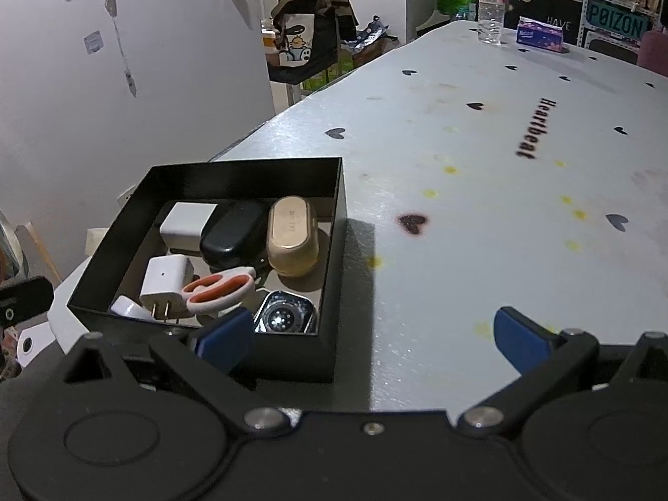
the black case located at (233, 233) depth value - 12 inches
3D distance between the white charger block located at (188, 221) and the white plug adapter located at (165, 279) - 3 inches
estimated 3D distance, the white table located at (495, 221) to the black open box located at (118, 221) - 14 inches
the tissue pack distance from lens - 31 inches
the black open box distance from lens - 11 inches
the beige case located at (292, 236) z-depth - 11 inches
